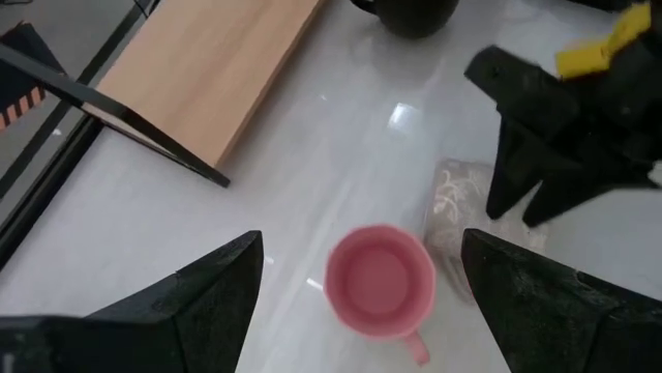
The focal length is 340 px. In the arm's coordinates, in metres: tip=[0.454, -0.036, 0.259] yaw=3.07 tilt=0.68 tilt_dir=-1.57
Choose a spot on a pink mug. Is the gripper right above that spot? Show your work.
Pink mug: pixel (380, 283)
Spot straight below the gripper: (359, 284)
Offset right in the image ≈ 0.019 m
Offset up in the image ≈ 0.001 m
Image right, in the arm's axes = (cos(yaw), sin(yaw)) = (cos(3.07), sin(3.07)) = (-0.997, 0.072)
Image up, in the arm's axes = (-sin(yaw), cos(yaw)) = (-0.072, -0.997)
Move = offset right × image right + offset up × image up = 0.019 × (-0.997, 0.072) + 0.001 × (-0.072, -0.997) = (-0.019, 0.000) m
New position = tip + move = (0.454, -0.036) + (-0.019, 0.000) = (0.435, -0.036) m
Distance to move = √((-0.019)² + 0.000²) = 0.019 m
Lined up (within 0.02 m)? 0.019 < 0.02, so yes
